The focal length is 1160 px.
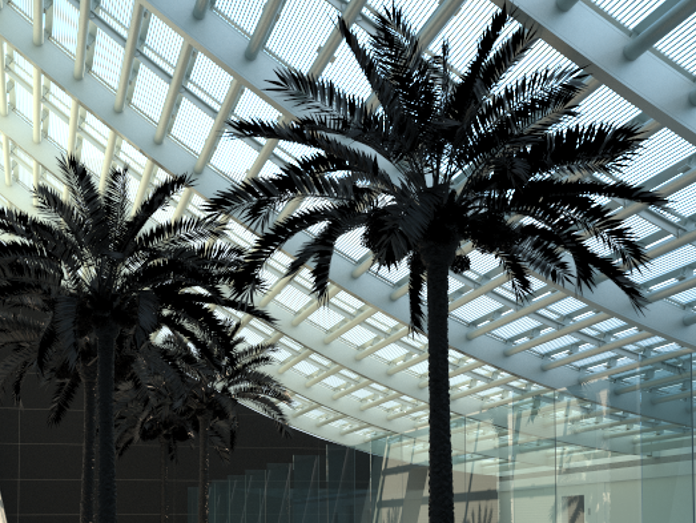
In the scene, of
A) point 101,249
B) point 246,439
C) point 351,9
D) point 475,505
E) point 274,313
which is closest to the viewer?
point 475,505

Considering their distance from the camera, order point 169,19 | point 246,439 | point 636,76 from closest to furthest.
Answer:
point 636,76 → point 169,19 → point 246,439

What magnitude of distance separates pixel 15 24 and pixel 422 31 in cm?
1168

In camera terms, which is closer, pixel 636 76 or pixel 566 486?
pixel 566 486

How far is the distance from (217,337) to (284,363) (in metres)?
19.2

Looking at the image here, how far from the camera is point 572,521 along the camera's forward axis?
1197 cm

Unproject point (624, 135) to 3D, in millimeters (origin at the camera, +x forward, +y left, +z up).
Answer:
(12197, -2858, 1289)

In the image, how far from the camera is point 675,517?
965 cm

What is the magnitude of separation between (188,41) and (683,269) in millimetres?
8629

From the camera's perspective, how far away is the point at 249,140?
2223cm

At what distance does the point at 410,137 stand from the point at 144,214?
20.5 ft

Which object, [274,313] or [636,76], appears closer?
[636,76]

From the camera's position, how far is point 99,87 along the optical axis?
2476cm

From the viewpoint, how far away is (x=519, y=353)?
1019 inches

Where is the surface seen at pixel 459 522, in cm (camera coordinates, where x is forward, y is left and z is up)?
(1502, -147, -342)

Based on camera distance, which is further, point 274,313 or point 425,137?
point 274,313

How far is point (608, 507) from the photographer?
1122 centimetres

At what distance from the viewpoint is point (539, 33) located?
13774 millimetres

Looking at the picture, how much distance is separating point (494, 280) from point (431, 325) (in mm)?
8937

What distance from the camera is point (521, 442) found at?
40.9ft

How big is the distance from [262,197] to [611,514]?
563cm

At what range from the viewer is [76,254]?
18.4 metres

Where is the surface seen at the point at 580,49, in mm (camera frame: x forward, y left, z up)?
(13676, -2663, 2369)
